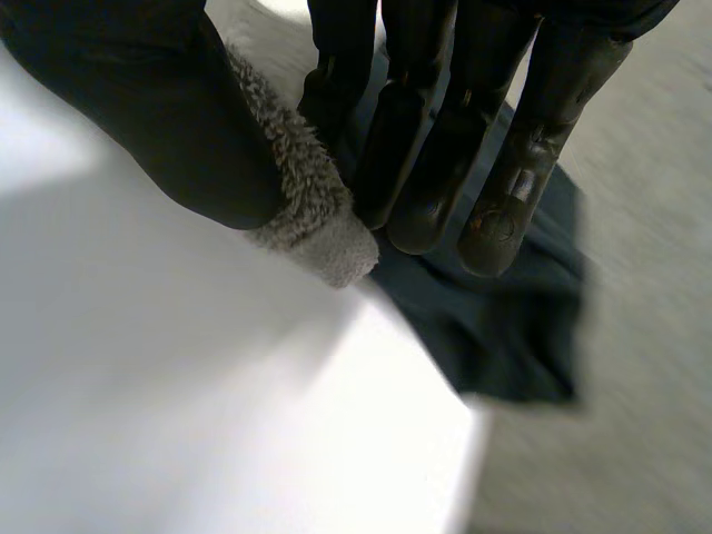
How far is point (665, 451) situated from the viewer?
0.759m

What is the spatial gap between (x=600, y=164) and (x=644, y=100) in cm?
9.0

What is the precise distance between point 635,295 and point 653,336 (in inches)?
3.07

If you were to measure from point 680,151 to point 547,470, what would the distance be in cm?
67.4

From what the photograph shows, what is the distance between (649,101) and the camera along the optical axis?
1.759ft

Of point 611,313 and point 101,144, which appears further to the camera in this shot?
point 611,313

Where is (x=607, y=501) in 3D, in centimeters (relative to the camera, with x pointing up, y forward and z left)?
(-47.9, 87.3, -51.5)

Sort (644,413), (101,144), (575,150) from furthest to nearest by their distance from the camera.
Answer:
(644,413) > (575,150) > (101,144)

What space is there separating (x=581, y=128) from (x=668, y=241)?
0.201 meters

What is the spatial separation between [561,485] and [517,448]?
0.120 metres

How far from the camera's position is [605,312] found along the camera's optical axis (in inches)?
27.01

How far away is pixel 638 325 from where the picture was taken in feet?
2.212

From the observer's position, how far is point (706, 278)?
601mm

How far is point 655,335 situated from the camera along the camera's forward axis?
2.197 ft

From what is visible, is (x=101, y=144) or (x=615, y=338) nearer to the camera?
(x=101, y=144)

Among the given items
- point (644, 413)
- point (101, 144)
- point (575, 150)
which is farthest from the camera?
point (644, 413)

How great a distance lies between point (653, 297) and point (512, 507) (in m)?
0.645

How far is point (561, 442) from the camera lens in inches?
33.61

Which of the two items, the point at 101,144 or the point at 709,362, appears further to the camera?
the point at 709,362

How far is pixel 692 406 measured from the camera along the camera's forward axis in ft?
2.288

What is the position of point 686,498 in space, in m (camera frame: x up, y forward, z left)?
(-0.427, 0.788, -0.606)

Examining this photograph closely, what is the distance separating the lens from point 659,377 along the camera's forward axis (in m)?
0.699

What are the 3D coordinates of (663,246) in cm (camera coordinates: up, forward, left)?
(2.4, 60.6, -43.5)
